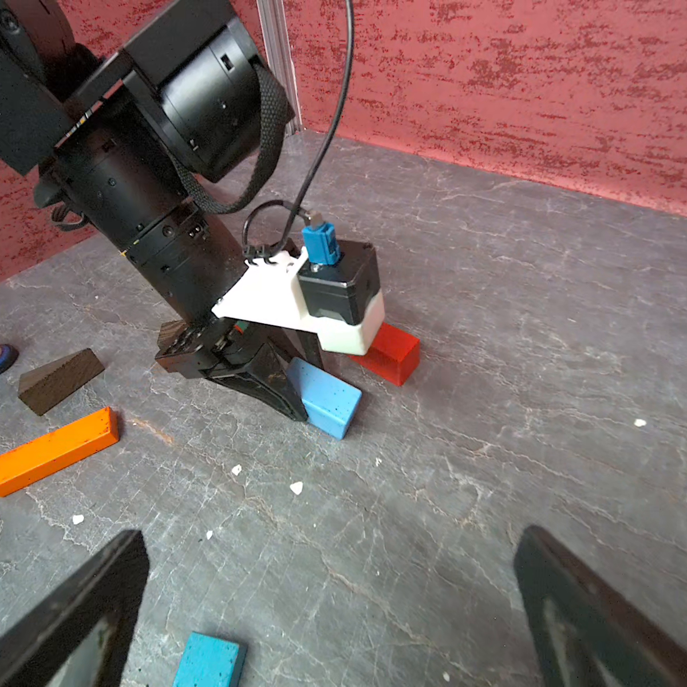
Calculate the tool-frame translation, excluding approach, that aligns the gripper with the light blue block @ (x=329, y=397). Shift 1 mm to the right and 73 mm down.
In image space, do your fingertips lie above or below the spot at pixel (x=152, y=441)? The fingertips appear below the spot at pixel (x=152, y=441) in the photo.
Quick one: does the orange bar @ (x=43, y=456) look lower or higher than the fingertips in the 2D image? In the 2D image, the orange bar @ (x=43, y=456) appears higher than the fingertips.
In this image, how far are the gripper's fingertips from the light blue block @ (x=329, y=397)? 183 mm away.
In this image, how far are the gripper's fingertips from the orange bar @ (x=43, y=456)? 303 mm away.
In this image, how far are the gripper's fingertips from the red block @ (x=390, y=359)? 214 mm away.
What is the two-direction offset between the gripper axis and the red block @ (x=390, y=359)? To line the gripper up with the red block @ (x=390, y=359) in its own frame, it should move 49 mm to the right and 61 mm down.
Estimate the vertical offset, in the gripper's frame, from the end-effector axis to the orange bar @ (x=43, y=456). The TCP, moving up or down in the tool frame to center on the orange bar @ (x=43, y=456), needs to go 124 mm down.
